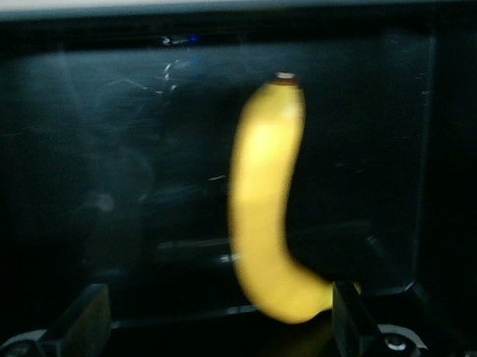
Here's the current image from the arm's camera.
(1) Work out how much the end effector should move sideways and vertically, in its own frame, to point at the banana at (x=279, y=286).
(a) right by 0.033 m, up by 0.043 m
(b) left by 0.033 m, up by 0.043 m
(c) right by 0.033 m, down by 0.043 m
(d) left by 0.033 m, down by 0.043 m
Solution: c
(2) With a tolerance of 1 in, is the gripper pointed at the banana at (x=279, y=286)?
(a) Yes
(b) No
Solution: b
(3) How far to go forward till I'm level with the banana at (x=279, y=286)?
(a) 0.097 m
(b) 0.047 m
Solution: a
